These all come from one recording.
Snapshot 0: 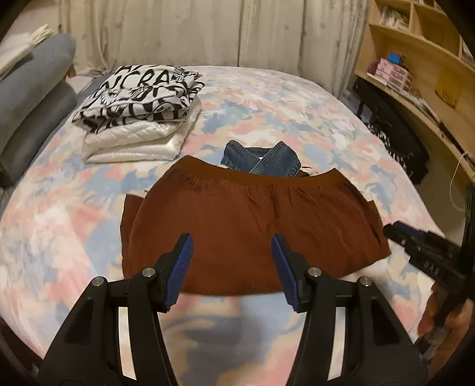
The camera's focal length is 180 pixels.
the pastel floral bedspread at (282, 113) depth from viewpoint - 67.6 centimeters
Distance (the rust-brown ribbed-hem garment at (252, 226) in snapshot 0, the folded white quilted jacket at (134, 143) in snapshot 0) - 32.6 centimeters
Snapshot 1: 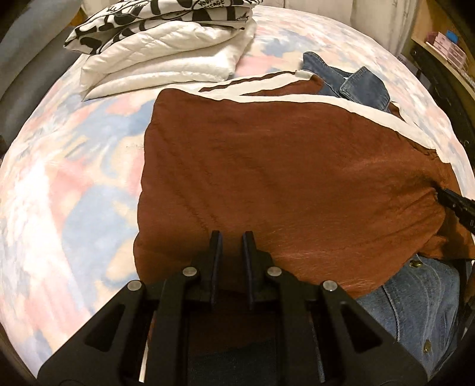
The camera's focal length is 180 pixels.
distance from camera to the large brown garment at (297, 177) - 13.4 centimeters
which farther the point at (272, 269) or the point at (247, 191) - the point at (247, 191)
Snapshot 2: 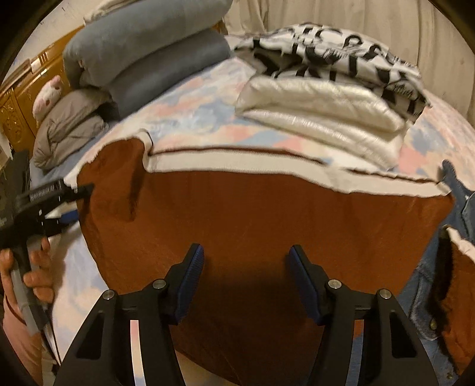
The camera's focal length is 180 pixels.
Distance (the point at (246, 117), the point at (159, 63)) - 45.2 centimeters
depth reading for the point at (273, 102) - 27.4 centimeters
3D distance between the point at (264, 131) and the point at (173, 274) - 21.7 centimeters
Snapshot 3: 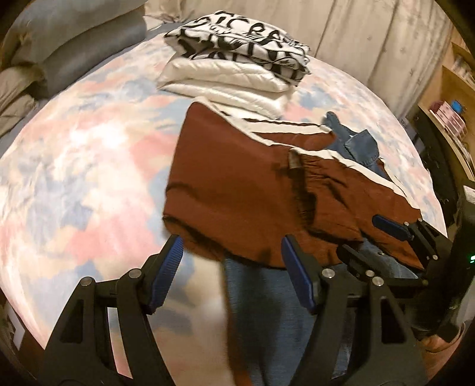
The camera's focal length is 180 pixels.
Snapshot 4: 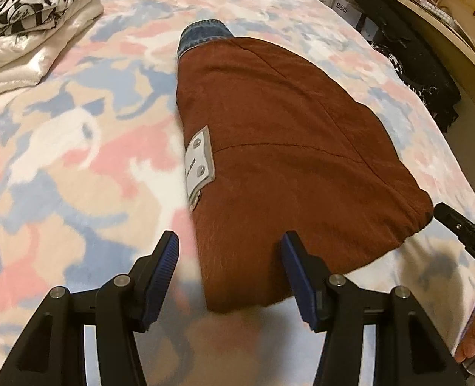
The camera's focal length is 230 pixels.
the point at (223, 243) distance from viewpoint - 15.8 centimeters
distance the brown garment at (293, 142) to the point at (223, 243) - 10.4 centimeters
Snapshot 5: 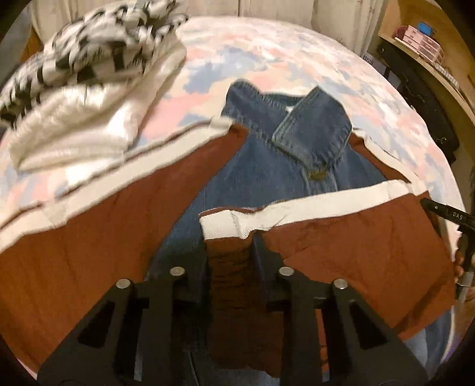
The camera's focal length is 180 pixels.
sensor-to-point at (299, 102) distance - 22.4 centimeters
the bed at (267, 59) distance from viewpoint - 35.2 centimeters
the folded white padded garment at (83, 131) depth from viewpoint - 14.9 centimeters
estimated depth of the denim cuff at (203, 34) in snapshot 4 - 26.0 centimeters
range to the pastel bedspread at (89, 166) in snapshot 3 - 19.5 centimeters
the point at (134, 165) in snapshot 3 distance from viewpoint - 21.7 centimeters
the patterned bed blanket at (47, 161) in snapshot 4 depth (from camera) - 19.0 centimeters
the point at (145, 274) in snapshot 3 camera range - 7.2 centimeters
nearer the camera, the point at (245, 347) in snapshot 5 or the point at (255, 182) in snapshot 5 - the point at (245, 347) in snapshot 5
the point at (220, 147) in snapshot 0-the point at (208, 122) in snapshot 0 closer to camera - the point at (220, 147) in snapshot 0
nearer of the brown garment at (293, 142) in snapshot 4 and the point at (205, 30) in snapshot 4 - the brown garment at (293, 142) in snapshot 4
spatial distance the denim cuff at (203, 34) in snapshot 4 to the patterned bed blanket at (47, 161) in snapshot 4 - 25.2 centimeters
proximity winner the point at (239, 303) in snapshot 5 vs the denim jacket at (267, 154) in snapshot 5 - the point at (239, 303) in snapshot 5
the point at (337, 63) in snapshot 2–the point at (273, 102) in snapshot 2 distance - 12.9 centimeters
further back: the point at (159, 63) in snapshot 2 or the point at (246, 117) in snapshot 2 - the point at (159, 63) in snapshot 2
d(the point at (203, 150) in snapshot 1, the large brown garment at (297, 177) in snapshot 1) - 7.8 centimeters
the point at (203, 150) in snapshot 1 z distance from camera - 15.1 centimeters
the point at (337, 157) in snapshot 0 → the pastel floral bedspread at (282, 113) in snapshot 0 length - 28.6 centimeters
